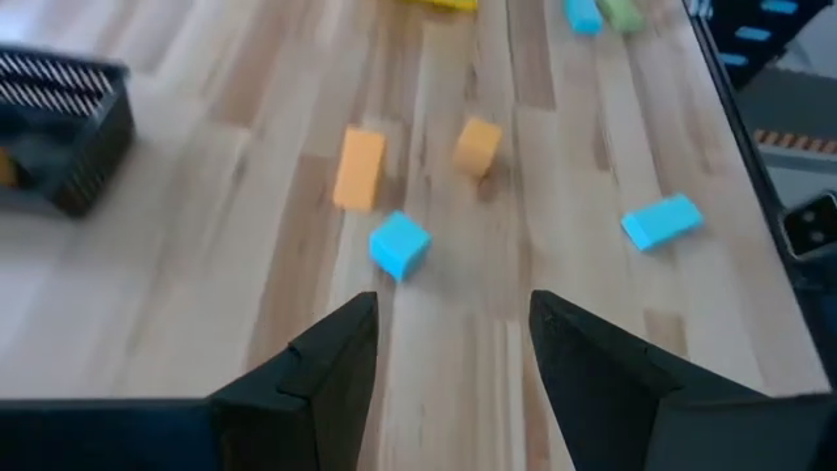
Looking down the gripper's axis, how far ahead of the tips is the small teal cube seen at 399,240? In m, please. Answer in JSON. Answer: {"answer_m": 0.164}
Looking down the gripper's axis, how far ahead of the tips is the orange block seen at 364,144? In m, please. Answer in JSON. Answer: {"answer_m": 0.210}
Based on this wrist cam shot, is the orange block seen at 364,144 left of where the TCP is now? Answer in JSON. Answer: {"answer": true}
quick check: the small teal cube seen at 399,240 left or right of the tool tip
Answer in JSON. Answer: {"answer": "left"}
